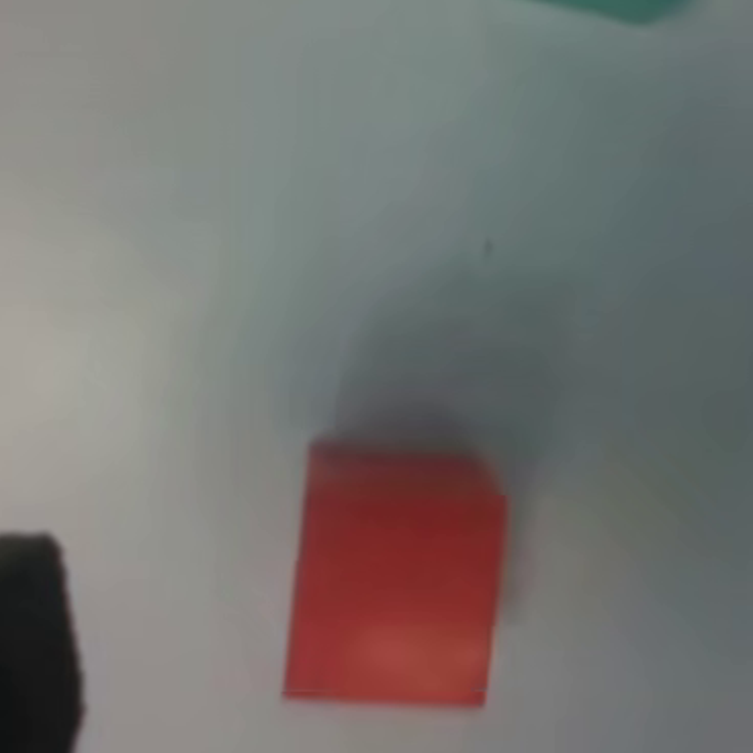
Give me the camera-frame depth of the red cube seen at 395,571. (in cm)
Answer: It's about 24.3 cm away.
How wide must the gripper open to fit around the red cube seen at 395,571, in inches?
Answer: 1.6 in
